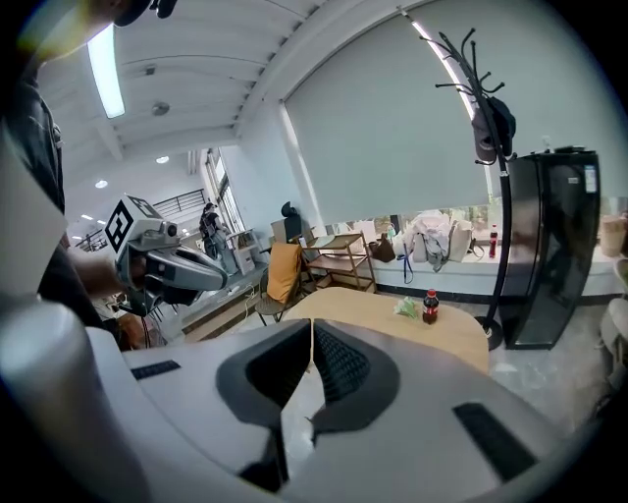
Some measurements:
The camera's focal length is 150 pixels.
Of the pair the spot at (412, 187) and the spot at (203, 276), the one farther out is the spot at (412, 187).
Between the spot at (401, 272) and the spot at (268, 143), the one that lies farther from the camera is the spot at (268, 143).
The spot at (366, 197) lies at roughly 1.4 m from the camera.
The spot at (415, 234) has a depth from the camera of 1.1 m.
In the real scene, the spot at (366, 197) and the spot at (401, 272) are separated by 0.8 m, point to point.
The distance between the camera and the spot at (227, 327) comes out to 1.5 m.
The straight-line distance between the spot at (415, 234) and the spot at (268, 143) is 2.1 m.
A straight line from the spot at (227, 327) to the spot at (412, 187) would be 2.5 m long.
